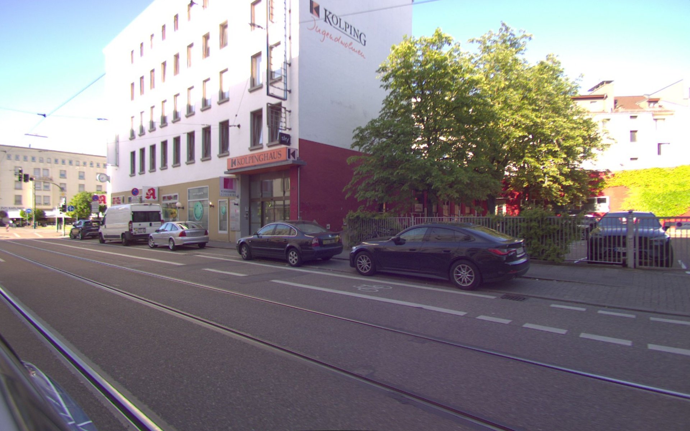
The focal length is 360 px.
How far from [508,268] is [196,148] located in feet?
71.7

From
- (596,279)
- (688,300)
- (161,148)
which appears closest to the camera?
(688,300)

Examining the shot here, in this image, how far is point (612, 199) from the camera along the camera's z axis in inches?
1162

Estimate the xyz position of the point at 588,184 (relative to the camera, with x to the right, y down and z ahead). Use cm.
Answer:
(2115, -250, 3045)

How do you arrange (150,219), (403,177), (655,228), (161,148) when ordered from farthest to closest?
(161,148) → (150,219) → (403,177) → (655,228)

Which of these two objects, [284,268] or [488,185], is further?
[488,185]

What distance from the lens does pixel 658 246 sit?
363 inches

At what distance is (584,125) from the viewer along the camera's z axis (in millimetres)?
26332

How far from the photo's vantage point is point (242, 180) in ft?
67.6

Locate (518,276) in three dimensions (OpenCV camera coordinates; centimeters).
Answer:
(372, 126, 748)

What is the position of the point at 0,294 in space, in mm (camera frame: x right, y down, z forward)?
(-7215, 1652, 7620)

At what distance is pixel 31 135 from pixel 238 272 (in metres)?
32.5

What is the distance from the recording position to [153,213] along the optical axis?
22.3m

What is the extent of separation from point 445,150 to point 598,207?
22.6m

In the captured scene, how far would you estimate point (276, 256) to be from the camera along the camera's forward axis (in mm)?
12263

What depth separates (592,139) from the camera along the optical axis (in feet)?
89.5

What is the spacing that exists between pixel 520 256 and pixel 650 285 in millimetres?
2778

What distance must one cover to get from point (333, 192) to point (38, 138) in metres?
29.3

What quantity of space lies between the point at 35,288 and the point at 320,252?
23.2 feet

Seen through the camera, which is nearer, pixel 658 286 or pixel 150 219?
pixel 658 286

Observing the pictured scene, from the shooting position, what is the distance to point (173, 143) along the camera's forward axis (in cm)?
2642

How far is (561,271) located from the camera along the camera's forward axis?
9415 mm

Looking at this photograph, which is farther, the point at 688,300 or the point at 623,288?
the point at 623,288
